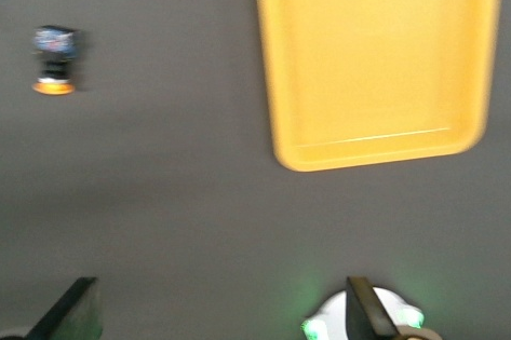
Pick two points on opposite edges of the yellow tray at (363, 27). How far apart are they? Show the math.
Physical span ≈ 27.6 cm
Opposite edges: (261, 27), (495, 27)
Span in pixels = 495 - 261 = 234 px
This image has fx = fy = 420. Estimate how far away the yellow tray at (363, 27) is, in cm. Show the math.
Distance from the camera = focal length · physical span / span in pixels = 420 · 27.6 / 234 = 49.5 cm
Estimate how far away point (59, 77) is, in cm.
50.6
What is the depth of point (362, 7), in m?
0.497
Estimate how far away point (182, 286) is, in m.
0.679
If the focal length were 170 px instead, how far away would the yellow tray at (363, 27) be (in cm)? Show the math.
Distance from the camera = focal length · physical span / span in pixels = 170 · 27.6 / 234 = 20.1 cm
